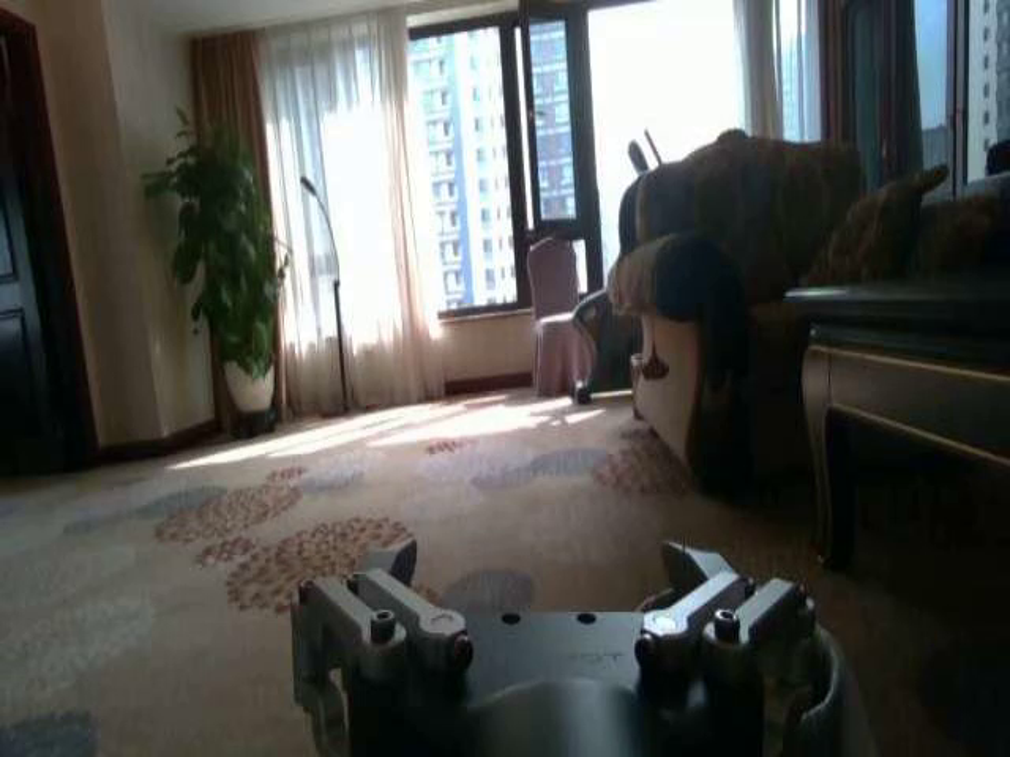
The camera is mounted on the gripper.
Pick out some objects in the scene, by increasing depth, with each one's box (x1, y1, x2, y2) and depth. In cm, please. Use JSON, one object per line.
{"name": "dark wooden table", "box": [786, 273, 1010, 568], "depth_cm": 89.8}
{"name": "patterned cushion", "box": [805, 166, 948, 285], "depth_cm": 180.7}
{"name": "upholstered sofa", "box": [608, 132, 862, 489], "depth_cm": 227.1}
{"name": "dark wooden door", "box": [0, 36, 60, 472], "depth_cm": 329.3}
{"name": "green potted plant", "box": [144, 110, 287, 413], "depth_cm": 343.8}
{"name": "brown curtain", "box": [890, 0, 923, 177], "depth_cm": 354.8}
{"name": "brown curtain", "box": [819, 0, 846, 142], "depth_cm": 374.9}
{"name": "pink chair", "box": [527, 238, 595, 396], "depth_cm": 378.7}
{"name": "sheer white curtain", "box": [734, 0, 822, 140], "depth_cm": 395.6}
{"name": "brown curtain", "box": [191, 32, 287, 431], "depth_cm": 401.4}
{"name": "sheer white curtain", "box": [262, 13, 443, 413], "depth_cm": 414.8}

